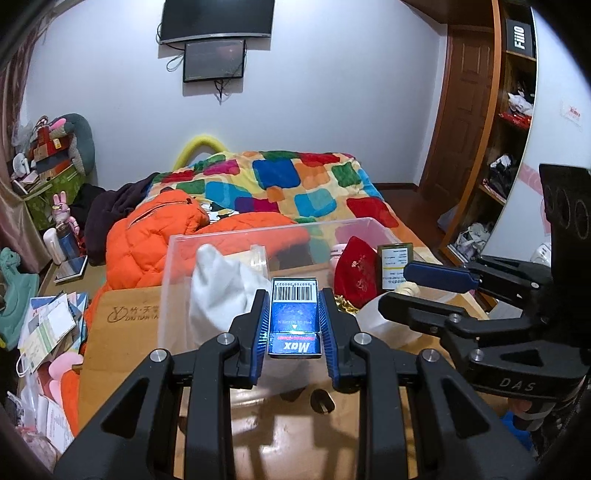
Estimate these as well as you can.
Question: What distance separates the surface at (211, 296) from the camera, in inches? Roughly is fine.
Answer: about 6in

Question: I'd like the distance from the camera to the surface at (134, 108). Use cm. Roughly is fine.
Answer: about 106cm

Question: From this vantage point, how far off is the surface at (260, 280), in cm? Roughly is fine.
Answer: about 18cm

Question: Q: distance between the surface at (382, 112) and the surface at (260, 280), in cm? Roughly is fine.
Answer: about 205cm

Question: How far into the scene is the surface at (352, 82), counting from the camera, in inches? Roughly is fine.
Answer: about 57in

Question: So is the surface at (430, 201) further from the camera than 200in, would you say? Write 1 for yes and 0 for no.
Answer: 0

